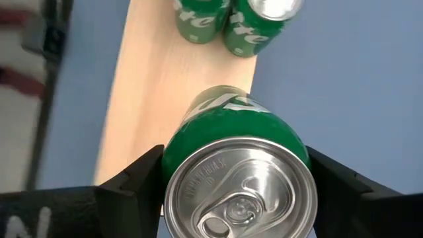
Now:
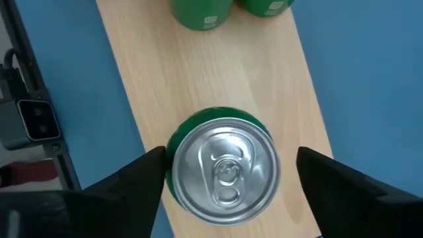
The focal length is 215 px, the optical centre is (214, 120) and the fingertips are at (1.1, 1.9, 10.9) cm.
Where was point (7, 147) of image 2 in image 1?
[24, 44]
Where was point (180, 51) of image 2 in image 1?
[168, 46]
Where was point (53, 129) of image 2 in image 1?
[58, 52]
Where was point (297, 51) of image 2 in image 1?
[246, 88]
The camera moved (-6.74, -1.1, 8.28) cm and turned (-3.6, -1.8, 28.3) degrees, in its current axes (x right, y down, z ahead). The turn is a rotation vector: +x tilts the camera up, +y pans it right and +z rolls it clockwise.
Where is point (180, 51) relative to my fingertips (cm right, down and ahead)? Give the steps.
Same point in image 1: (168, 46)
Lens distortion: small
Without the rotation = (168, 46) rotated by (3.6, 1.8, -28.3) degrees = (141, 62)
Disparity in x = 141 − 180 = -39 px
Pixels from centre = 141 − 214 = -73 px
Depth = (focal length × move right − pixels from centre × move ahead) / disparity = (215 × (-6.74) − (-73) × 8.28) / (-39) = (-1449.1 − (-604.44)) / (-39) = -844.66 / (-39) = 21.7 cm
Right of the camera = (x − centre x) × depth / focal length = (180 − 214) × 21.7 / 215 = -3.4 cm
Down from the camera = (y − centre y) × depth / focal length = (51 − 120) × 21.7 / 215 = -7.0 cm
Offset = (right, down, depth) − fingertips = (-3.4, -7.0, 21.7) − (1.1, 1.9, 10.9) = (-4.5, -8.9, 10.8) cm
Would the fingertips close on that exact spot? no
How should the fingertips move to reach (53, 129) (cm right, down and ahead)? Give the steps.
Same point in image 1: (58, 52)
Lens distortion: small
Without the rotation = (58, 52) rotated by (3.6, 1.8, -28.3) degrees = (50, 119)
Disparity in y = 119 − 129 = -10 px
Pixels from centre = 119 − 120 = -1 px
Depth = (focal length × move down − pixels from centre × move ahead) / disparity = (215 × (-1.1) − (-1) × 8.28) / (-10) = (-236.5 − (-8.28)) / (-10) = -228.22 / (-10) = 22.8 cm
Right of the camera ≈ -17.3 cm
Down from the camera ≈ 1.1 cm
Offset = (right, down, depth) − fingertips = (-17.3, 1.1, 22.8) − (1.1, 1.9, 10.9) = (-18.4, -0.8, 11.9) cm
Would the fingertips close on that exact spot? no
